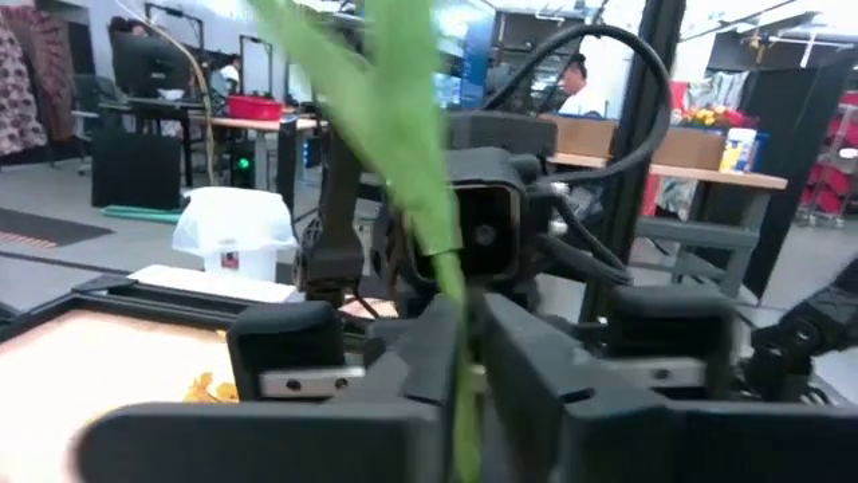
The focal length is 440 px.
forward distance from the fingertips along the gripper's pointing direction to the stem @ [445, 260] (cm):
1.2
